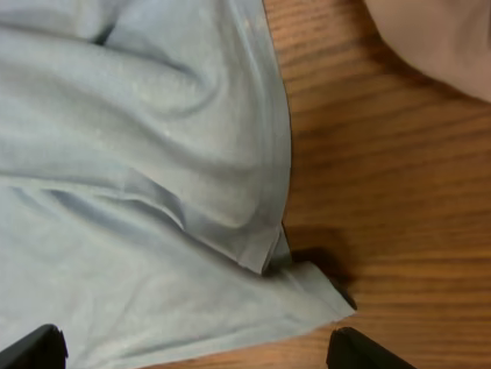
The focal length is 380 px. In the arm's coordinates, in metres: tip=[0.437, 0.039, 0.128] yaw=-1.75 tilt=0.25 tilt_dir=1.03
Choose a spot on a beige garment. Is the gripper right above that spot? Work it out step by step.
Beige garment: at (490, 45)
Going straight down, the gripper lands at: (249, 195)
Offset right in the picture ≈ 0.087 m
Offset up in the picture ≈ 0.076 m
Picture right, in the arm's axes = (cos(yaw), sin(yaw)) = (cos(-1.75), sin(-1.75)) = (-0.178, -0.984)
Picture up, in the arm's axes = (-sin(yaw), cos(yaw)) = (0.984, -0.178)
Move = offset right * picture right + offset up * picture up = 0.087 * (-0.178, -0.984) + 0.076 * (0.984, -0.178) = (0.059, -0.099) m
Target = tip + move = (0.437, 0.039) + (0.059, -0.099) = (0.496, -0.060) m
Length of the move = sqrt(0.059^2 + (-0.099)^2) = 0.115 m
Lined up (within 0.02 m)? 0.115 >= 0.02, so no
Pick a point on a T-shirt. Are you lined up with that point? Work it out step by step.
T-shirt: at (57, 129)
Going straight down, the gripper lands at: (249, 195)
Offset right in the picture ≈ -0.121 m
Offset up in the picture ≈ 0.032 m
Picture right, in the arm's axes = (cos(yaw), sin(yaw)) = (cos(-1.75), sin(-1.75)) = (-0.178, -0.984)
Picture up, in the arm's axes = (-sin(yaw), cos(yaw)) = (0.984, -0.178)
Move = offset right * picture right + offset up * picture up = -0.121 * (-0.178, -0.984) + 0.032 * (0.984, -0.178) = (0.053, 0.113) m
Target = tip + move = (0.437, 0.039) + (0.053, 0.113) = (0.490, 0.152) m
Length of the move = sqrt(0.053^2 + 0.113^2) = 0.125 m
Lined up (within 0.02 m)? 0.125 >= 0.02, so no
